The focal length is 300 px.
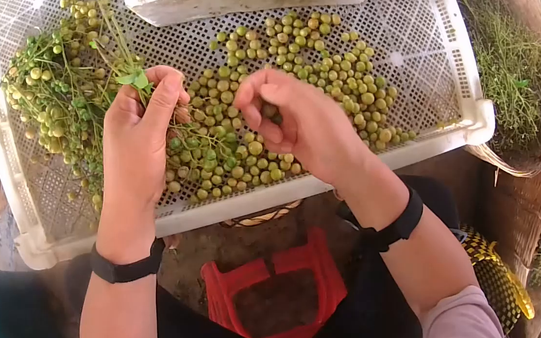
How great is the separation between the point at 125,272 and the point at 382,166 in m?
0.25

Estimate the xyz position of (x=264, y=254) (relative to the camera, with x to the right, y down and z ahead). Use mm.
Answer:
(-13, 263, 904)

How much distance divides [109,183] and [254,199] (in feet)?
0.65

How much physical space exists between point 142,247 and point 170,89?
0.469 ft

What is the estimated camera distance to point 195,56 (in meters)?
0.39

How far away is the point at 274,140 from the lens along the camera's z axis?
0.932ft

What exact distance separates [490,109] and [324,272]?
1.819 ft

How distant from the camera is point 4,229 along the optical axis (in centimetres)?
84.9

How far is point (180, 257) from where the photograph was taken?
887 mm

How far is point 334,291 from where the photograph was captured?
2.194ft

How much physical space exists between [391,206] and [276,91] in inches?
5.88

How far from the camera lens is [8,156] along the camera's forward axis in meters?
0.36

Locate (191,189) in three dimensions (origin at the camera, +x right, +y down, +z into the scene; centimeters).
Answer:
(-11.1, 2.9, 40.7)

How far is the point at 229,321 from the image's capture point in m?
0.65

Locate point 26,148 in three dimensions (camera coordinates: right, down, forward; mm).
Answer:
(-403, -39, 375)

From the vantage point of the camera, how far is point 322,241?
891mm

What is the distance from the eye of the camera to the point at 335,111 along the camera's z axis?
0.24 meters
